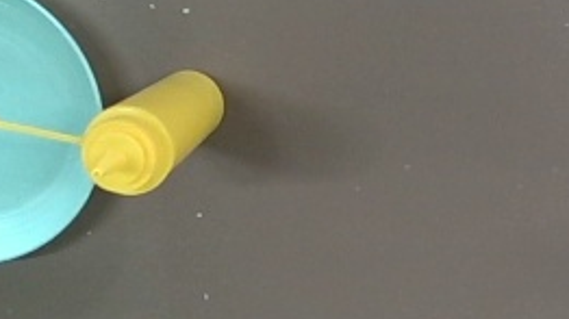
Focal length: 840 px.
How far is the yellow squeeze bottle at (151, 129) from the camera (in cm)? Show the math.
True size ~ 4.4 cm
Endpoints: (122, 101), (181, 159)
Size in the image = sqrt((181 - 122)**2 + (159 - 101)**2) = 83 px
Distance = focal length * true size / size in the image = 840 * 4.4 / 83 = 44.5 cm
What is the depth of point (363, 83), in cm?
56.6
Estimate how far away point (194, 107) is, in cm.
50.6
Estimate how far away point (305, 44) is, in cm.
56.2
